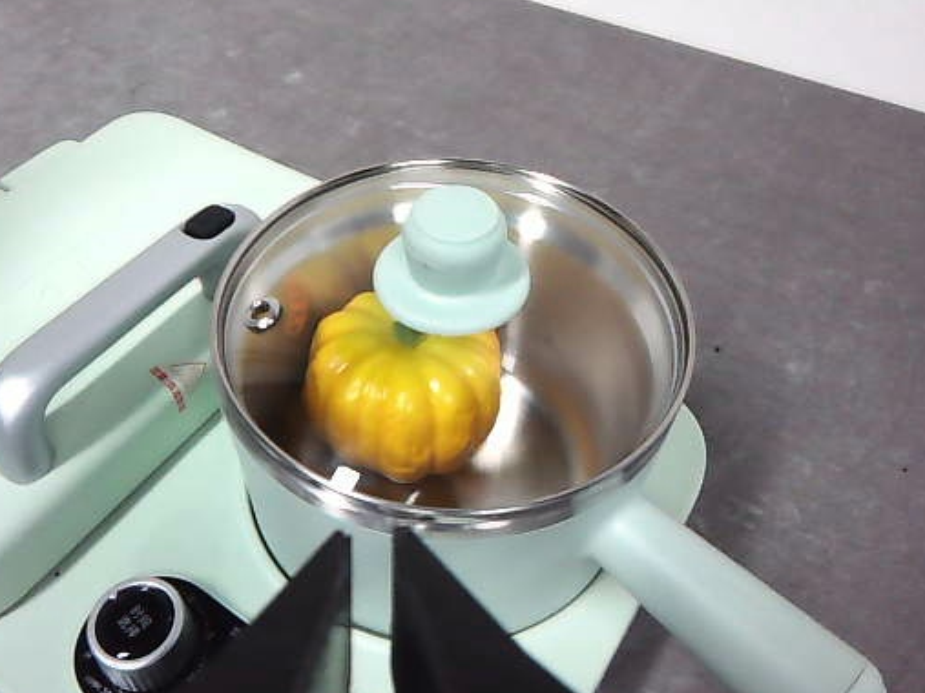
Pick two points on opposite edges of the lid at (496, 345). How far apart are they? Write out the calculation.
Real size: about 15.1 cm
Endpoints: (216, 341), (692, 348)
Apparent size = sqrt((692 - 216)^2 + (348 - 341)^2) = 476 px
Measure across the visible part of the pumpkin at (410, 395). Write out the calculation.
Real size: about 7.5 cm
Endpoints: (308, 361), (492, 422)
Apparent size = sqrt((492 - 308)^2 + (422 - 361)^2) = 194 px
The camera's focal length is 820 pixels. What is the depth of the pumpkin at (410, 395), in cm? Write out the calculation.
Depth = focal length * real size / apparent size = 820 * 7.5 / 194 = 31.7 cm
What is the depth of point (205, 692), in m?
0.079
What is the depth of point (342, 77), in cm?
63.4
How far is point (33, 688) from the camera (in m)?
0.285
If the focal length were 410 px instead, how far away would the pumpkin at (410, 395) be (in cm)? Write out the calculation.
Depth = focal length * real size / apparent size = 410 * 7.5 / 194 = 15.9 cm
